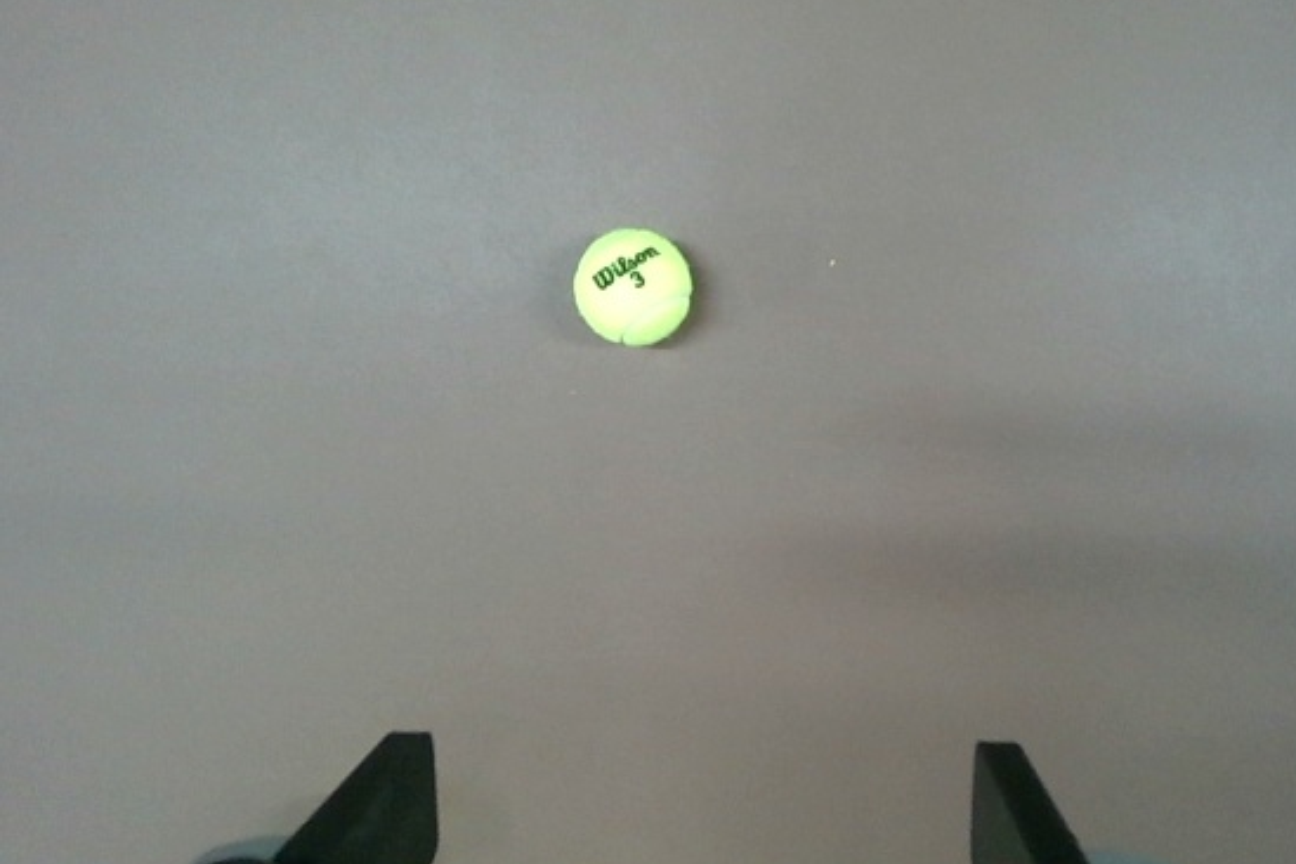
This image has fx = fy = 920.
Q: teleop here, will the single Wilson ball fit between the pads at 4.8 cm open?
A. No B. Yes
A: A.
